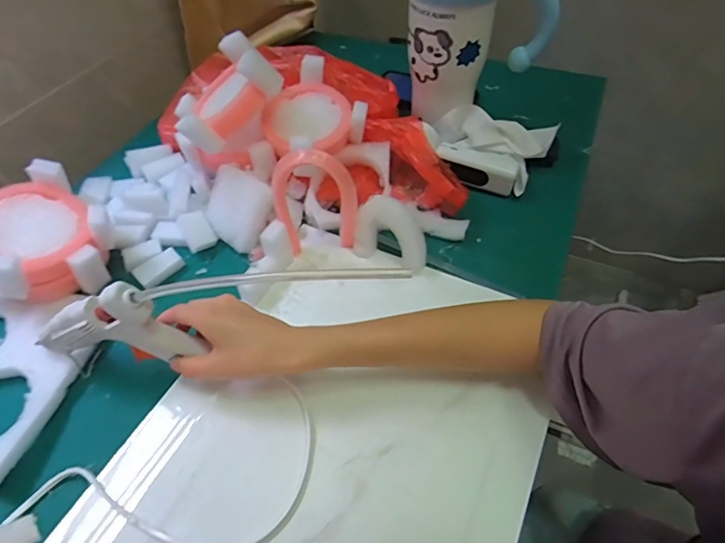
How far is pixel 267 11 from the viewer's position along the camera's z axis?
0.819 m

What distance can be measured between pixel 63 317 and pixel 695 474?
44.2 centimetres

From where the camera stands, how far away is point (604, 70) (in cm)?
106.5

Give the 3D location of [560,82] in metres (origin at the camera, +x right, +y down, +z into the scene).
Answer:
(0.299, -0.287, 0.723)

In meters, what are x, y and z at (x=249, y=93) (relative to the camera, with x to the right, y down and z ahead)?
(-0.113, -0.178, 0.478)

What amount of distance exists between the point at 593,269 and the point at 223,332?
1308mm

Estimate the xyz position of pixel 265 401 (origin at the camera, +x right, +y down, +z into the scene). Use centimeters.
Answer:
(-8.2, 10.9, 40.1)

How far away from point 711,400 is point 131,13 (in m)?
0.886

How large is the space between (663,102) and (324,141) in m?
0.892

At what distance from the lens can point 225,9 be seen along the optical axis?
89.4cm

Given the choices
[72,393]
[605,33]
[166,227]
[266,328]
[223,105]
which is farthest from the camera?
[605,33]

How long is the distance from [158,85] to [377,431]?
750mm

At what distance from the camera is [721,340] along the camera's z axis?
0.242 meters

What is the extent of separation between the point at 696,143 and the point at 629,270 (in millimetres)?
438

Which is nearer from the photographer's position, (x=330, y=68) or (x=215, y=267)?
(x=215, y=267)

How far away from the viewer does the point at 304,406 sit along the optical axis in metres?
0.396

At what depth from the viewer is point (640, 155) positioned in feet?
3.818

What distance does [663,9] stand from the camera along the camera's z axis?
0.931 metres

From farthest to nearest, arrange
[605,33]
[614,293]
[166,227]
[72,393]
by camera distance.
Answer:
[614,293] > [605,33] > [166,227] > [72,393]

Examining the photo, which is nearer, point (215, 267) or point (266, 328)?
point (266, 328)

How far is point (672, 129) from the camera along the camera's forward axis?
107.3 centimetres

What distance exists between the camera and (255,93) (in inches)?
18.89

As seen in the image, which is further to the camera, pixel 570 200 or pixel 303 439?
pixel 570 200
